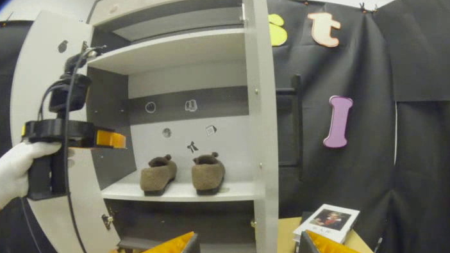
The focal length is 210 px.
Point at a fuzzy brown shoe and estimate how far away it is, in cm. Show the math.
Location: (208, 169)
Opposite edges: (191, 173), (224, 173)
Size in pixels = 224 − 191 = 33 px
True size ≈ 8.6 cm
Depth = focal length × true size ÷ size in pixels = 210 × 8.6 ÷ 33 = 54.7 cm
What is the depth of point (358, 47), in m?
0.837
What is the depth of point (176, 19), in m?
0.512
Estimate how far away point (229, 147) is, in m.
0.780
